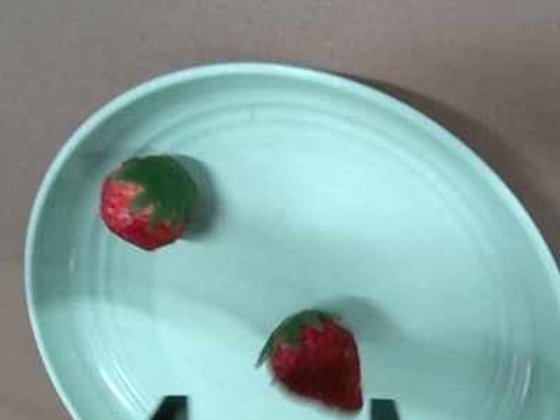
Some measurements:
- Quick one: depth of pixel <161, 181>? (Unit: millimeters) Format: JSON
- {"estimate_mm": 187}
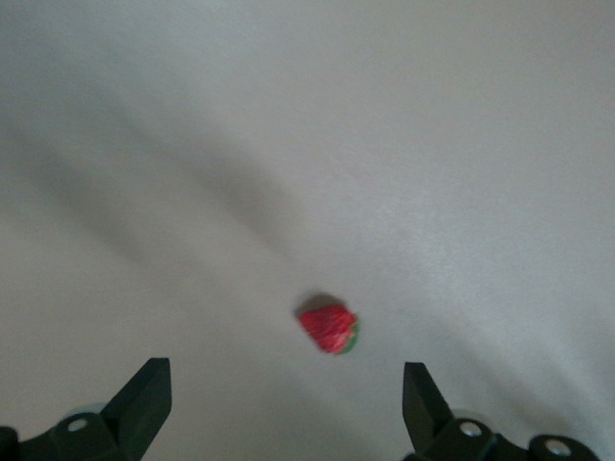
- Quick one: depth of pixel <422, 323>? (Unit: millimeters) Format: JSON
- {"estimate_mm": 277}
